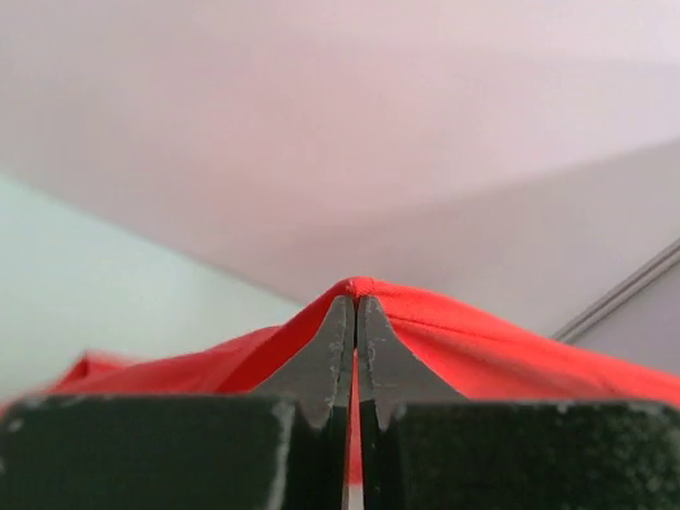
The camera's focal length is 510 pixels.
Q: Which is further off, the spot at pixel (191, 297) or the spot at pixel (488, 13)?
A: spot at pixel (191, 297)
Q: the depth at the spot at pixel (454, 251) in centimetres? Leave out the unit.
A: 91
Q: is the spot at pixel (665, 86) more distant from the lens than the spot at pixel (652, 449)
A: Yes.
Q: Along the viewing direction, how far away is the spot at pixel (102, 129) in centimetres? Leave out the unit.
A: 66
